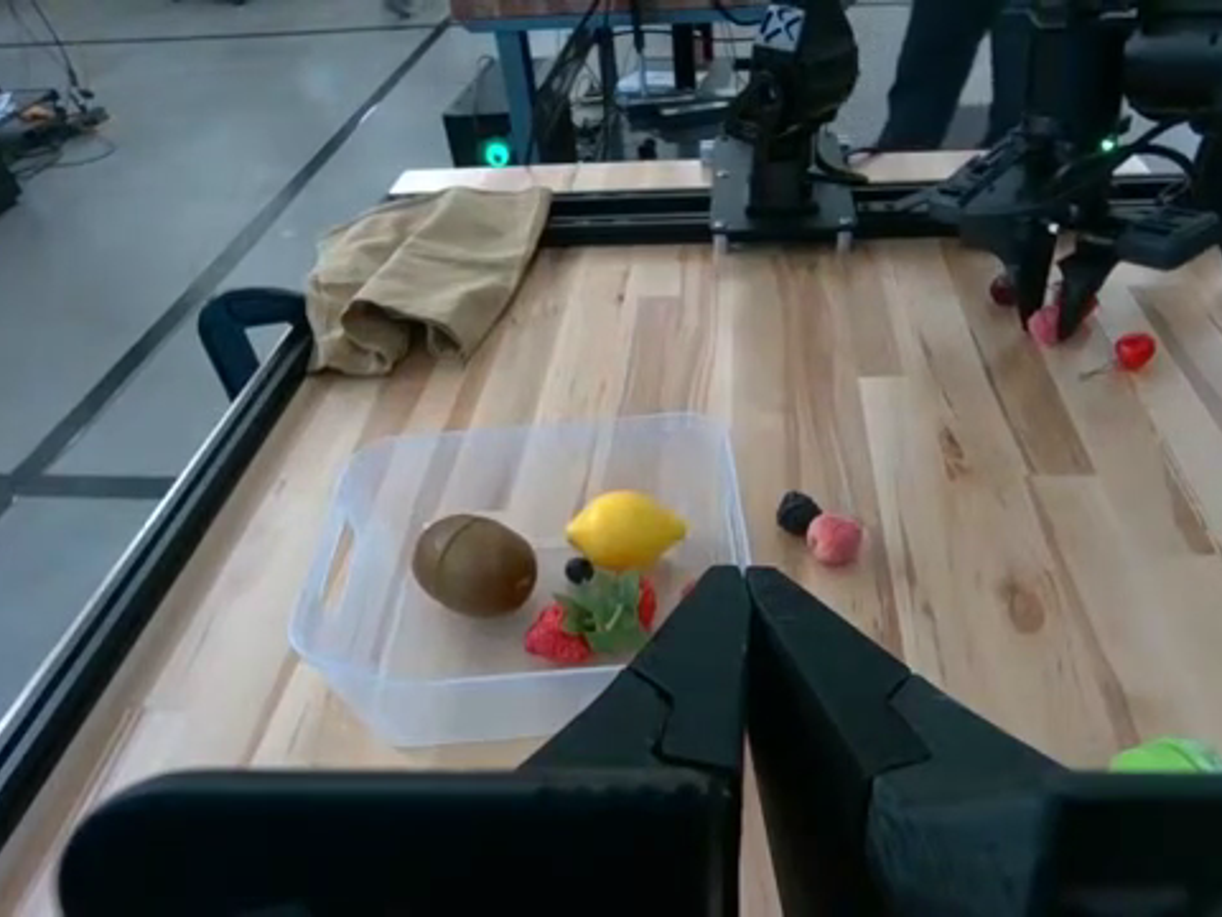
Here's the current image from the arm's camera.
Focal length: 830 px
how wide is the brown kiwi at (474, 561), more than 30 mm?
yes

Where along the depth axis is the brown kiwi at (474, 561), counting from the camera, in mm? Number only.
417

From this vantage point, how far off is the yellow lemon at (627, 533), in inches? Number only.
16.9

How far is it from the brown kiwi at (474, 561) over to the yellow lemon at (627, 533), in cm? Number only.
7.9

